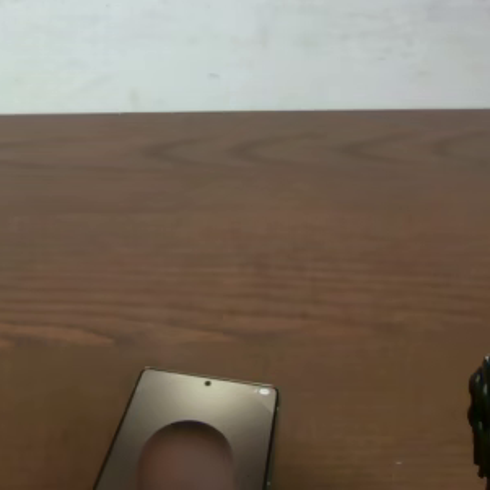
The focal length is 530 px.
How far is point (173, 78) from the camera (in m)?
0.598
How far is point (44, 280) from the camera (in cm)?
36.3
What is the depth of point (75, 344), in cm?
31.5
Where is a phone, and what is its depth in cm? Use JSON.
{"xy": [192, 443], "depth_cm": 25.1}
